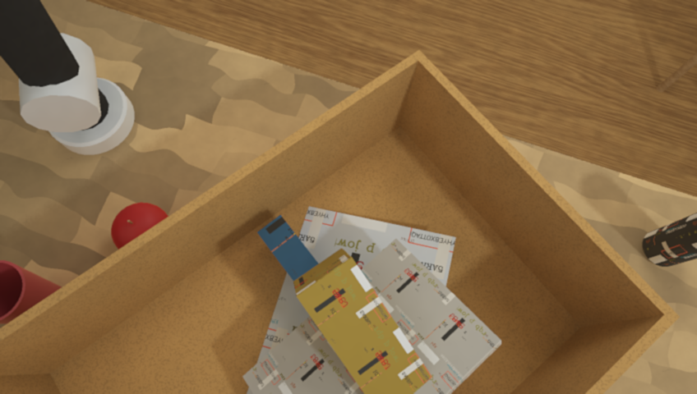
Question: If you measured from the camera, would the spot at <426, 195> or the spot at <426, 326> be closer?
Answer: The spot at <426, 326>

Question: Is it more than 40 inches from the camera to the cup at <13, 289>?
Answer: No

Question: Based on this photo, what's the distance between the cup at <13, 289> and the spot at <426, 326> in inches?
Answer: 20.1 inches

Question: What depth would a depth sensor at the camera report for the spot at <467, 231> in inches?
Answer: 26.1 inches

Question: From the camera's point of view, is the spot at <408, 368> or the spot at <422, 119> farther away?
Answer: The spot at <422, 119>

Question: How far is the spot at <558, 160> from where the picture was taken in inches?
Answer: 27.9 inches

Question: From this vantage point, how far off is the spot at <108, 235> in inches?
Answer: 25.6 inches

